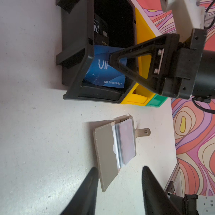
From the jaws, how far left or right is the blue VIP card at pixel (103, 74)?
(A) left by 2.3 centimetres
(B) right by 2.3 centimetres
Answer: (A)
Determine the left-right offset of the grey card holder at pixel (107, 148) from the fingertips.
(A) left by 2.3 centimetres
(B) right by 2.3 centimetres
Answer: (A)
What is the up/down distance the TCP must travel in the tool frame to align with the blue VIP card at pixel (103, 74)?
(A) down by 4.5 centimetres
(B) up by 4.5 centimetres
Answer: (B)
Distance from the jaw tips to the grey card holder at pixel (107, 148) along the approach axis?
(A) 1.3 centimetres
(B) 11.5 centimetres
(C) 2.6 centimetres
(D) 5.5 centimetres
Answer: (B)
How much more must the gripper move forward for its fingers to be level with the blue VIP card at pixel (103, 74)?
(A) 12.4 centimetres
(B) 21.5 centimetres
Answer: (A)
